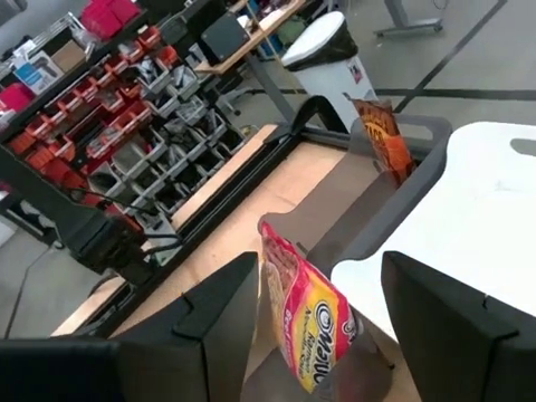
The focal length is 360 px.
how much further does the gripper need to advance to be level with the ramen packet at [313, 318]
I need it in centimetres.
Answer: 11.9 cm.
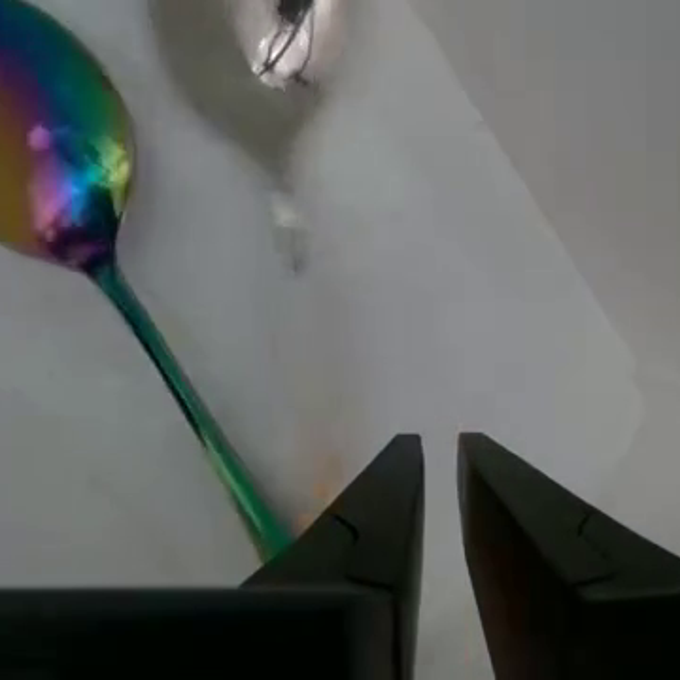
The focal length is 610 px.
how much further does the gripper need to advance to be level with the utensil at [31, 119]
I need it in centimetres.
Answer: 1.8 cm.
